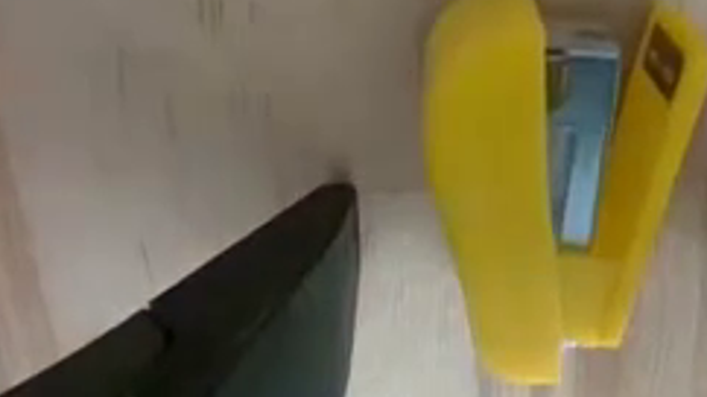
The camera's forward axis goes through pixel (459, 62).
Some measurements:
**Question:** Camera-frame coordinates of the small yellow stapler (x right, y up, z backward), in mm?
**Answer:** [8, -10, -93]

